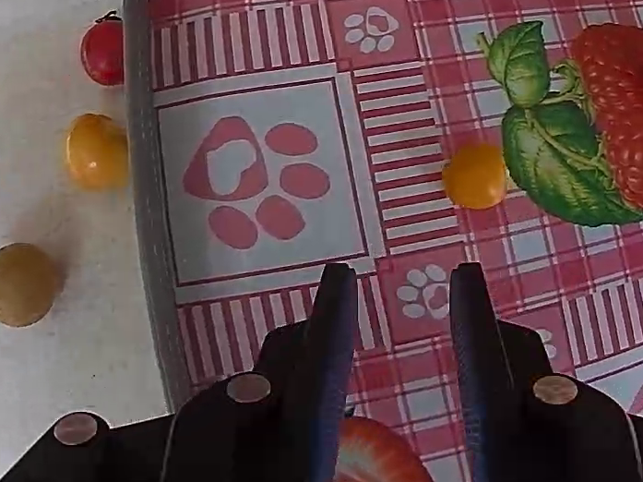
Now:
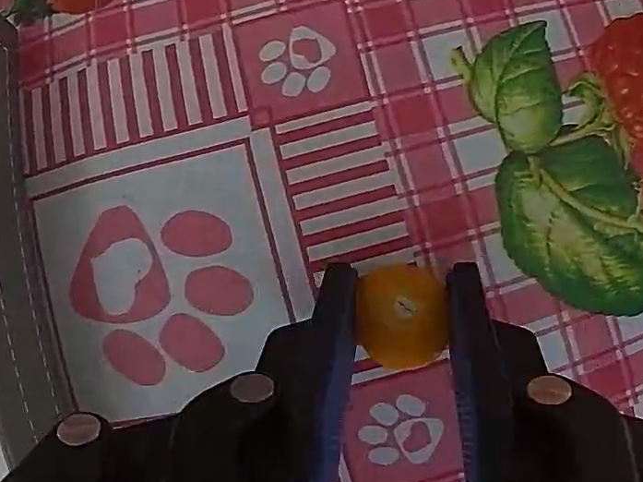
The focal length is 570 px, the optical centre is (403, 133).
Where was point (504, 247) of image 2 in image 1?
[506, 167]
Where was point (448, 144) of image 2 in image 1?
[471, 95]
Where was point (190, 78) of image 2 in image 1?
[293, 32]
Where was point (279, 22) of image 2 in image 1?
[359, 2]
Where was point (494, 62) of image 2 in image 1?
[505, 45]
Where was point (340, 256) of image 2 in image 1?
[394, 162]
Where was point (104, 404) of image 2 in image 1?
[204, 265]
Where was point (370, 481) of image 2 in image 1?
[402, 329]
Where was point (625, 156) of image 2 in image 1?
[591, 117]
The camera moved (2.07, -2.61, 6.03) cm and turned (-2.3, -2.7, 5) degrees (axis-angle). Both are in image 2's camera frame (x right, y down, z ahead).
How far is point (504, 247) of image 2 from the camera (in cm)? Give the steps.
Match in image 1: (506, 167)
Lens distortion: small
Corrected for the turn = (506, 167) rotated by (2.3, 2.7, -5) degrees = (535, 134)
Parallax in y = 134 - 247 = -113 px
Pixels from centre = 134 - 133 = 1 px
Depth = (focal length * move down - pixels from centre * move ahead) / parallax = (570 * (-2.61) - 1 * 6.03) / (-113) = (-1487.7 - 6.03) / (-113) = -1493.73 / (-113) = 13.2 cm
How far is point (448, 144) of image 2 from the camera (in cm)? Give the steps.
Match in image 1: (471, 95)
Lens distortion: small
Corrected for the turn = (471, 95) rotated by (2.3, 2.7, -5) degrees = (494, 65)
Parallax in y = 65 - 144 = -79 px
Pixels from centre = 65 - 133 = -68 px
Depth = (focal length * move down - pixels from centre * move ahead) / parallax = (570 * (-2.61) - (-68) * 6.03) / (-79) = (-1487.7 - (-410.04)) / (-79) = -1077.66 / (-79) = 13.6 cm
